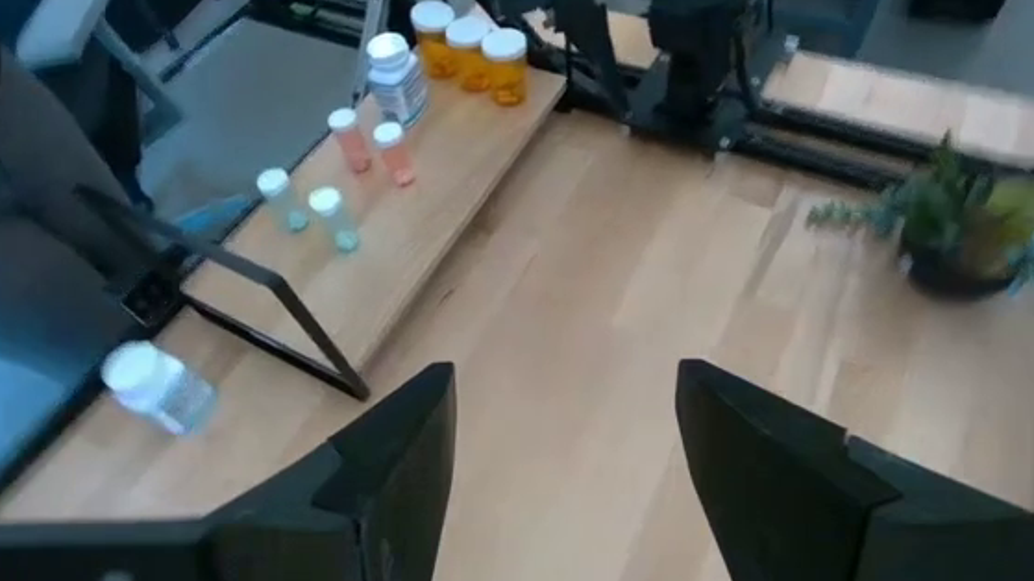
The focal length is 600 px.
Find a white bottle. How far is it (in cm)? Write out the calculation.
Location: (160, 389)
Edge pixels: (108, 358), (209, 416)
Size in pixels = sqrt((209 - 108)^2 + (416 - 358)^2) = 116 px
Actual size: about 9.5 cm
Distance from the camera = focal length * actual size / size in pixels = 600 * 9.5 / 116 = 49.1 cm
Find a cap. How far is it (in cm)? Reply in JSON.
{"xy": [505, 43], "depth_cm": 59.2}
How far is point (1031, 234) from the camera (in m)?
0.433
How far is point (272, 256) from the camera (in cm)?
55.2
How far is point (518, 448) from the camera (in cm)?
47.4
